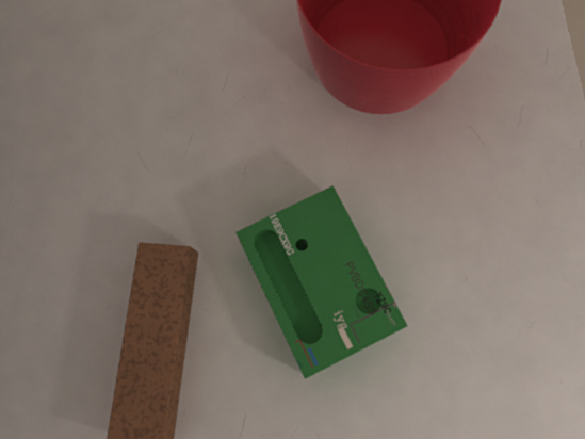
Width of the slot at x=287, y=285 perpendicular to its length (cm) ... 2.4 cm
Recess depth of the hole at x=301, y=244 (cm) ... 2.2 cm
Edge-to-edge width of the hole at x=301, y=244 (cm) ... 1.2 cm
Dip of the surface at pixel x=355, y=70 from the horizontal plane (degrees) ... 87°
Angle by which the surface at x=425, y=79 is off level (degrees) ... 86°
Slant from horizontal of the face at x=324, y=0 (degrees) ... 78°
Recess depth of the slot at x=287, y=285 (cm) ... 1.6 cm
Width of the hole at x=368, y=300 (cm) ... 2.4 cm
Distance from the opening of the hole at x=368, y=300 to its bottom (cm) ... 1.0 cm
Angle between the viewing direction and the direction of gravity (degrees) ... 14°
